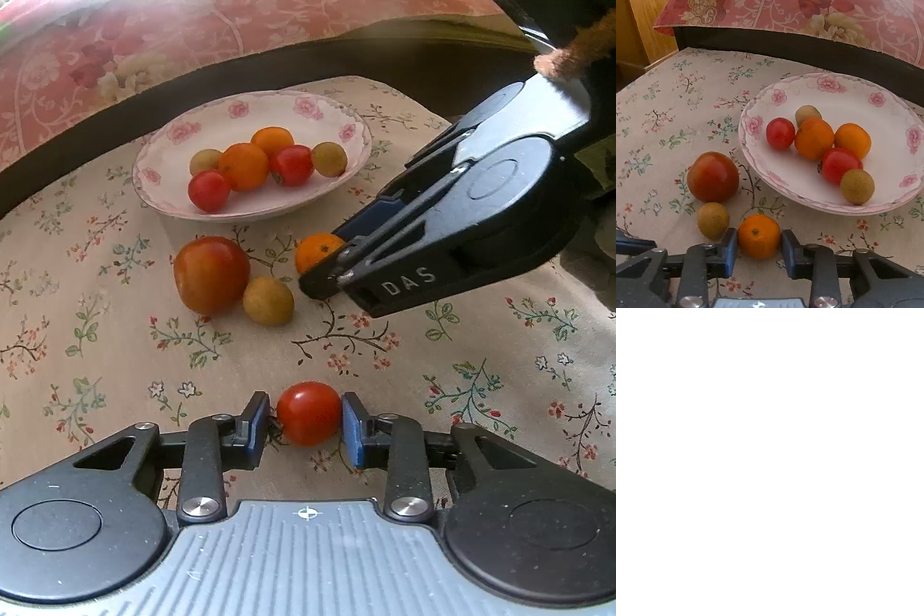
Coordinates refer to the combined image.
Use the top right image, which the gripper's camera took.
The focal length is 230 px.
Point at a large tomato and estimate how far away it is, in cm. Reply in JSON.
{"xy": [712, 177], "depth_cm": 17.3}
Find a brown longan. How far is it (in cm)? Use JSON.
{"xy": [712, 220], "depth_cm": 16.7}
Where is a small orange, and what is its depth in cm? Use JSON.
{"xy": [759, 235], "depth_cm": 13.7}
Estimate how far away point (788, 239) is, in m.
0.123
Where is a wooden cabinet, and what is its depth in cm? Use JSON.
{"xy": [642, 14], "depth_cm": 56.4}
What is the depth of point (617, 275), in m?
0.064
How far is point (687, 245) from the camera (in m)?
0.177
